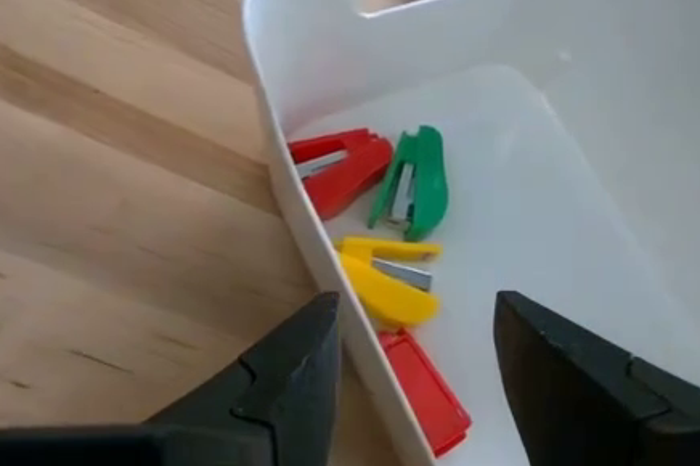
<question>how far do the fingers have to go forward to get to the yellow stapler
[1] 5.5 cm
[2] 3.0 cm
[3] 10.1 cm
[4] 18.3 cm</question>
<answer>1</answer>
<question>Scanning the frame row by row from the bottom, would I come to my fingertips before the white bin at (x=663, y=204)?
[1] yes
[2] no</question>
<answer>1</answer>
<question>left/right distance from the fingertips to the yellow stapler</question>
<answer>0.6 cm left</answer>
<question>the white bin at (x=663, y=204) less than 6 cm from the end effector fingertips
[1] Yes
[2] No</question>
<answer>2</answer>
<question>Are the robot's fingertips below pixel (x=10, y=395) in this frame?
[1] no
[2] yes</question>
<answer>1</answer>
